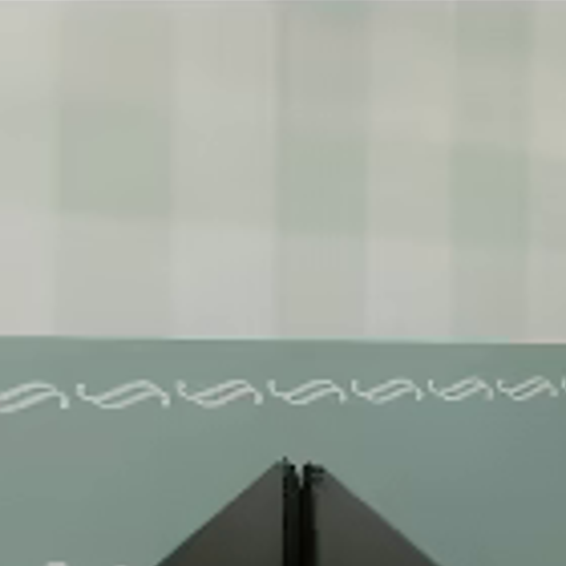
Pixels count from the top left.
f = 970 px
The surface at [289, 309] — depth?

Looks like 0.346 m.

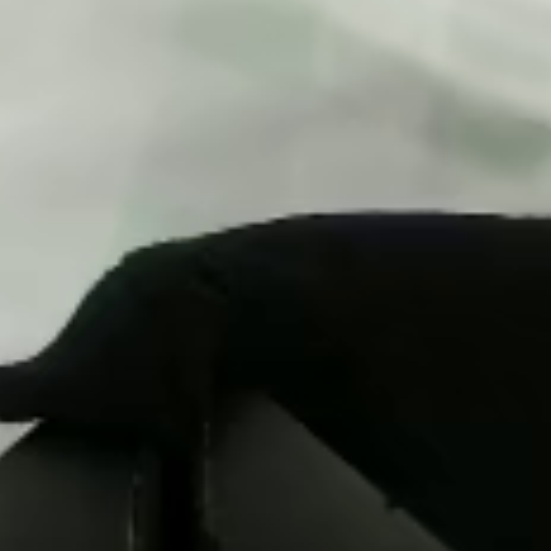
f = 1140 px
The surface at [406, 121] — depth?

Looks like 0.319 m.

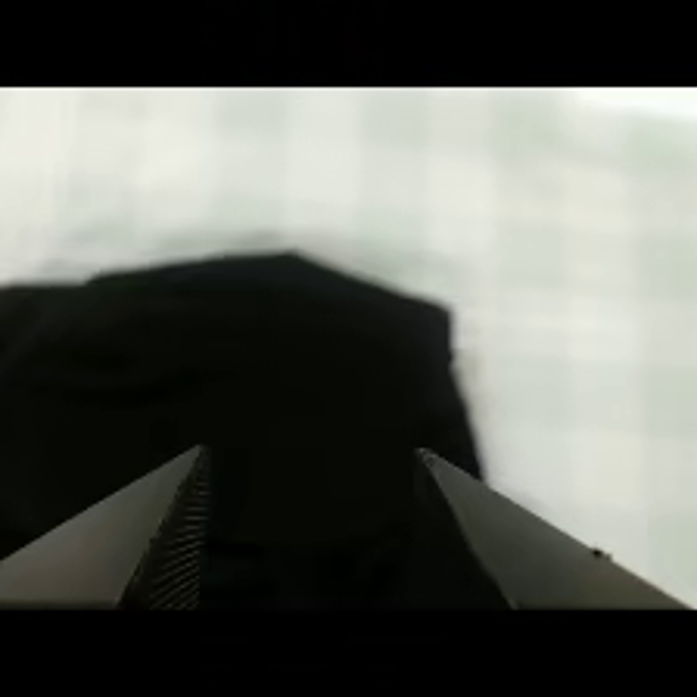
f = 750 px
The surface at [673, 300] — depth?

Looks like 0.390 m.

